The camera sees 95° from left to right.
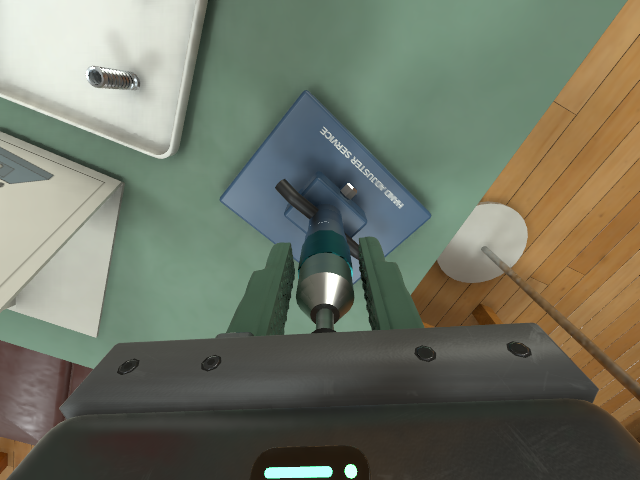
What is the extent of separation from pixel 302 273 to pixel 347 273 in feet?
0.067

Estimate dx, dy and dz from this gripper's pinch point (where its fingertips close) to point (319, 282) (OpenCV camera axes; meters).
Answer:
(-0.004, 0.009, -0.042)

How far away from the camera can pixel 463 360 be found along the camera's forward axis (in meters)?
0.064

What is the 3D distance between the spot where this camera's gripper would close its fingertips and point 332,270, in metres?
0.038

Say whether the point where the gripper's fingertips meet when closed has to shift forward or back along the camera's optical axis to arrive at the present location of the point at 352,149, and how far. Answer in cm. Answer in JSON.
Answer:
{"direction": "forward", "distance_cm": 5.4}

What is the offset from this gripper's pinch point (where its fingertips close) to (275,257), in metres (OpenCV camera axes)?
(-0.025, 0.000, -0.020)

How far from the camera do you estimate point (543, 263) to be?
1175mm

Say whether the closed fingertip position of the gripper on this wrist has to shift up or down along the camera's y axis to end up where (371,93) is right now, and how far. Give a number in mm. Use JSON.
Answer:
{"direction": "up", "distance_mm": 117}

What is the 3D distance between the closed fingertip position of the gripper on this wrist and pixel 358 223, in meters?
0.063

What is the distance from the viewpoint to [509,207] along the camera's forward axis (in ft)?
3.454

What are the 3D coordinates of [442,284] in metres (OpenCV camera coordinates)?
(0.517, 0.188, 1.228)

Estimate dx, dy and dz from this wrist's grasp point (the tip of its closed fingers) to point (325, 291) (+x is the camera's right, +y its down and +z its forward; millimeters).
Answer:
(-1, 12, -45)

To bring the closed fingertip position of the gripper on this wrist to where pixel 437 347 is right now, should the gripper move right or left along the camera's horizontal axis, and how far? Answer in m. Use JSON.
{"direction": "right", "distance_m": 0.024}

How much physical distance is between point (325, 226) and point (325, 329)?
0.078 meters

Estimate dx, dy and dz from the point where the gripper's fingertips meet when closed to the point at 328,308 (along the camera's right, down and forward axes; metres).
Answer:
(0.000, 0.019, -0.047)

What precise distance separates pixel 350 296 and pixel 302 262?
3.1cm

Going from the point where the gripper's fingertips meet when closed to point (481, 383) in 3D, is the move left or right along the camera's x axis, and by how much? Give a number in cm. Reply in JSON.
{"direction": "right", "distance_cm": 2.9}

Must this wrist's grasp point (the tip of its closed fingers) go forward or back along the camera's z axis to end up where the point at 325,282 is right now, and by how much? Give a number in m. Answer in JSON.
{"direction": "back", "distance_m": 0.043}

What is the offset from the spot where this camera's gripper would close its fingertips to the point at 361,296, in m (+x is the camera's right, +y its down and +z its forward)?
(0.038, 0.048, 0.130)

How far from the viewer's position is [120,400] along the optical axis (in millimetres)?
63
